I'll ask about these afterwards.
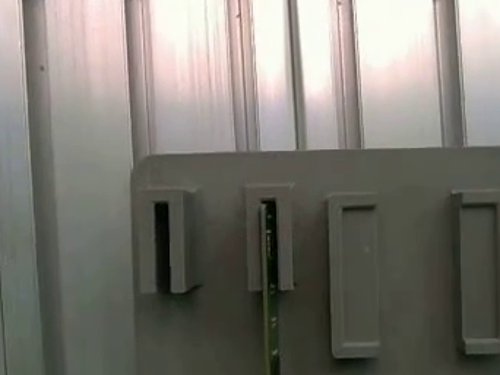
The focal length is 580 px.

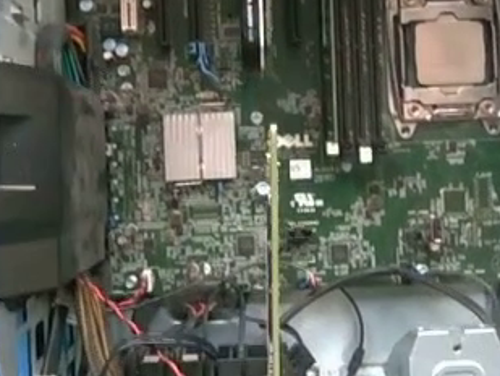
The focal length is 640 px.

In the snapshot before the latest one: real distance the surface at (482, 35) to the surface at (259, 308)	135 millimeters
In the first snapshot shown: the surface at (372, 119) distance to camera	222 millimeters
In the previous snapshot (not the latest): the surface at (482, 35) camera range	222 millimeters
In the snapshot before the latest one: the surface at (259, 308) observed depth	212 millimeters
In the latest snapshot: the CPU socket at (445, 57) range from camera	398 millimeters
